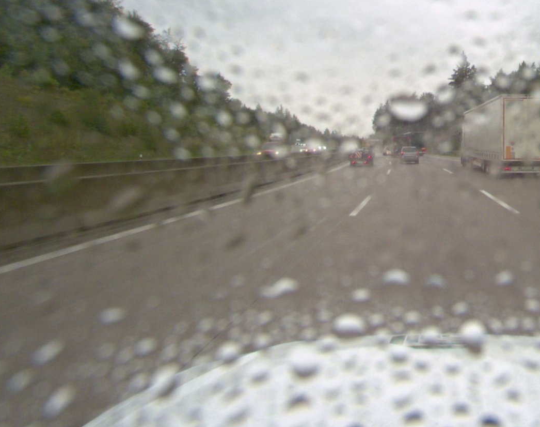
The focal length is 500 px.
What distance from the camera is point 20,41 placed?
90417 mm

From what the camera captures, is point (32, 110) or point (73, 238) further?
point (32, 110)

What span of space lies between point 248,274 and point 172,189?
29.1ft

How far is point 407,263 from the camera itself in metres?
6.60

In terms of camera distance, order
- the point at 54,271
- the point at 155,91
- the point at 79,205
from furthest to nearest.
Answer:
the point at 155,91
the point at 79,205
the point at 54,271

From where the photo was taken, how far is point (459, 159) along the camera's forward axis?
21.5 metres

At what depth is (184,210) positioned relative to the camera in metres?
14.8

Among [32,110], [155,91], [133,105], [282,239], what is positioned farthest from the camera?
[155,91]

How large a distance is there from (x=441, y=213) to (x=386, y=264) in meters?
5.23

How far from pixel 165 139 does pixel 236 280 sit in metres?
71.1

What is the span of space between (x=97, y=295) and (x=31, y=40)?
96.4 metres

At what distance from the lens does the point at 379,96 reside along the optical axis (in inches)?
1474

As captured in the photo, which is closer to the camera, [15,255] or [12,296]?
[12,296]

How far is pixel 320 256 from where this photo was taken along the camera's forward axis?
7421 mm

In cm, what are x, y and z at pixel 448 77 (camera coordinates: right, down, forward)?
(797, -598, 2101)

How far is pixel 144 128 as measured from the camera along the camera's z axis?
222ft

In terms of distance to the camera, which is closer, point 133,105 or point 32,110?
point 32,110

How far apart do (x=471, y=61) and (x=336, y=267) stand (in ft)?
57.4

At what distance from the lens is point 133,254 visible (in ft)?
28.6

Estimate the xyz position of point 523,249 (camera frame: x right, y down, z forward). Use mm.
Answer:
(3677, 587, 6761)

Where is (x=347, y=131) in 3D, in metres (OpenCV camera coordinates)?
(6.06, -6.17, 38.35)

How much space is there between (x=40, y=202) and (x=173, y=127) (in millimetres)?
66054

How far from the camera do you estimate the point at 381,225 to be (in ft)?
32.9
